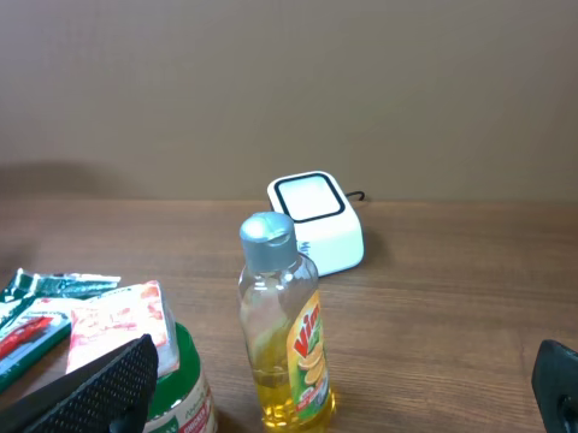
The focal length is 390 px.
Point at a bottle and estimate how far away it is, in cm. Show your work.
Location: (281, 314)
Endpoints: (243, 328), (320, 318)
Apparent size = √((320 - 243)² + (328 - 318)²) = 78 px
Actual size ≈ 4.7 cm
Distance = focal length × actual size / apparent size = 390 × 4.7 / 78 = 23.5 cm
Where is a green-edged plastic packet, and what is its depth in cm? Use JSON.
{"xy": [31, 306], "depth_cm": 41.7}
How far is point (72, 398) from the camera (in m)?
0.067
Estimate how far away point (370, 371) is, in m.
0.328
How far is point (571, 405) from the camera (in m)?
0.080
